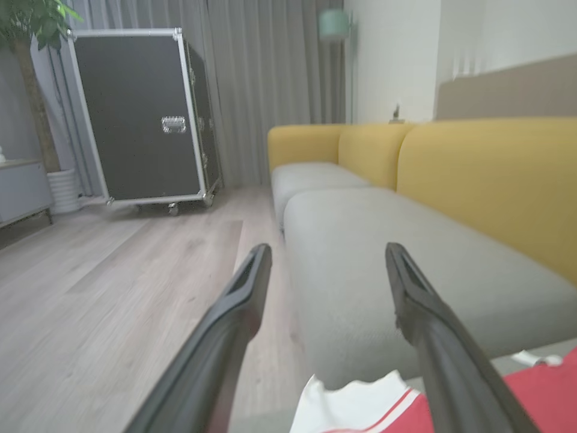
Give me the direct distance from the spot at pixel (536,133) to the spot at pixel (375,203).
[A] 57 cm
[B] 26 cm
A
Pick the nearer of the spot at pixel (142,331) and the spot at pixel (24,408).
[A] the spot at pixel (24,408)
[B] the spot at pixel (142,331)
A
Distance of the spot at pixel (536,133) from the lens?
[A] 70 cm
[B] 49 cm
A
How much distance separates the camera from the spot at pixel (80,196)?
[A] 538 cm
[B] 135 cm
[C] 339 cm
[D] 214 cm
C
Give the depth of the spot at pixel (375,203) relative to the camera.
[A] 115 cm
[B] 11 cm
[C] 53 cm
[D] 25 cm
A
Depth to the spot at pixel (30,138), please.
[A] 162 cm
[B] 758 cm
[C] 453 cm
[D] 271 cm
D
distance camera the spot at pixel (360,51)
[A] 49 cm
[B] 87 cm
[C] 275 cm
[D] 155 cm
C
